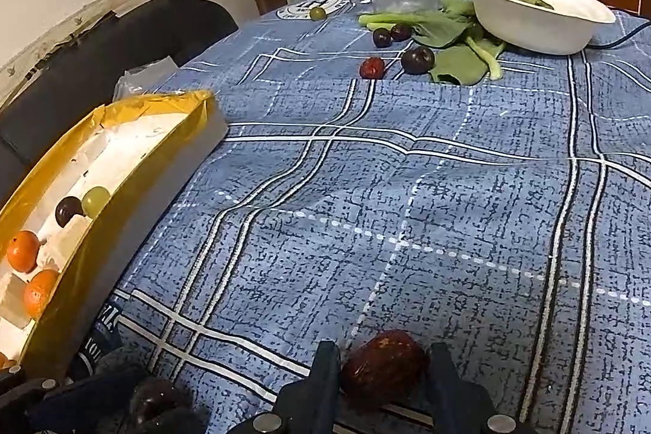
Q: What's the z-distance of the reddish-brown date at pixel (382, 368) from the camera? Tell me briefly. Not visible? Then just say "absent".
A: About 11.7 centimeters from the camera.
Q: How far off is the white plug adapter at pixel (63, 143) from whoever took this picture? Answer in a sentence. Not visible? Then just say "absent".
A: absent
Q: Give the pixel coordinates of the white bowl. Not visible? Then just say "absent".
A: (540, 15)
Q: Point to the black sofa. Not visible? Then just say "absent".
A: (82, 80)
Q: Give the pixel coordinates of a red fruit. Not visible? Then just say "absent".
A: (373, 67)
